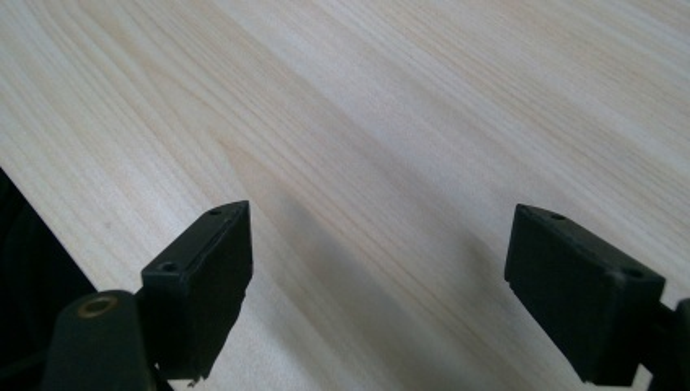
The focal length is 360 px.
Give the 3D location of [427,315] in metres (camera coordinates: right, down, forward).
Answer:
(0.026, 0.038, 0.113)

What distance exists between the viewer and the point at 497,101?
0.406ft

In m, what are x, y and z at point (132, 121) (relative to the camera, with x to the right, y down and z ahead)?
(-0.083, -0.029, 0.138)

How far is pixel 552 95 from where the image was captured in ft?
0.40

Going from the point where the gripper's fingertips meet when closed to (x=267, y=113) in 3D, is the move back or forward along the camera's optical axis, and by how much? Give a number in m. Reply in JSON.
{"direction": "forward", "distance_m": 0.020}

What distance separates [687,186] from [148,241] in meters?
0.18

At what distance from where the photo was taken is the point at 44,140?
0.14 meters

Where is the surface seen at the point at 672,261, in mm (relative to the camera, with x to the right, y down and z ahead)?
(100, 20, 107)

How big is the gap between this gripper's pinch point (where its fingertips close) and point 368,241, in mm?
12

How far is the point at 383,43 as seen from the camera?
134 mm

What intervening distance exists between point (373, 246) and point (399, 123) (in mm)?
45

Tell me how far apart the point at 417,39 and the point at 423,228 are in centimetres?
7.1

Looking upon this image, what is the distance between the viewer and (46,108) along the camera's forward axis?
5.66 inches

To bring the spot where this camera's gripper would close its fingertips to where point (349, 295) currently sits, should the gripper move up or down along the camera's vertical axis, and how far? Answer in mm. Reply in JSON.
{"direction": "down", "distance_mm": 27}

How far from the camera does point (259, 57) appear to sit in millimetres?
138

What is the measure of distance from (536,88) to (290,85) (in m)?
0.09

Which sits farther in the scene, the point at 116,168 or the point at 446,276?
the point at 116,168

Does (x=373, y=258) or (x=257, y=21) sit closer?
(x=373, y=258)

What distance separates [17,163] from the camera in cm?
14.0

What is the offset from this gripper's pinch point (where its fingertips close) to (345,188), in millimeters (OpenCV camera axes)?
(-8, -9, 12)

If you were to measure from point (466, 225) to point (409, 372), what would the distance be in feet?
0.16

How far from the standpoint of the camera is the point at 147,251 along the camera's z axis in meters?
0.13

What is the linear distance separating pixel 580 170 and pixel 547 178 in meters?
0.01

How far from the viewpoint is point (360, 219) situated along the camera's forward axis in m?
0.12
